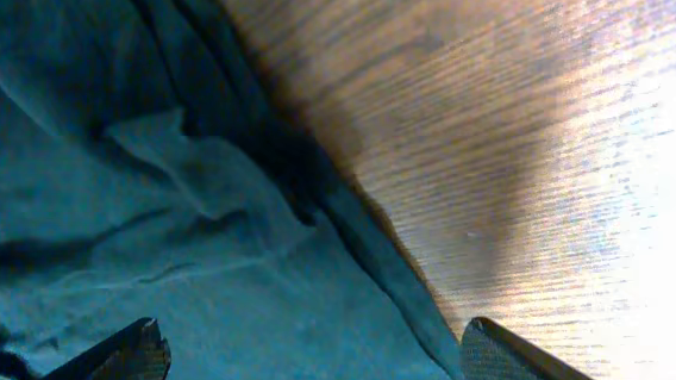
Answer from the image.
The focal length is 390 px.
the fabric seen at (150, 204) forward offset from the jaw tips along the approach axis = 3 inches.
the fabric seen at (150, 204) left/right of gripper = Left.
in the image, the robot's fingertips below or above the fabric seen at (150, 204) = Below.
